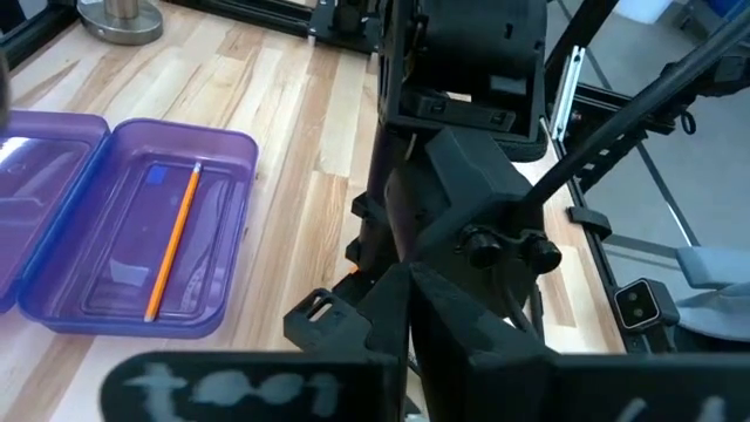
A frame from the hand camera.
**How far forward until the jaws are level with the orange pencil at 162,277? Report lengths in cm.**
18.8 cm

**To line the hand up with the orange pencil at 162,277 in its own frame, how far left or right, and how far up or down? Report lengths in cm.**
left: 19.5 cm and down: 10.5 cm

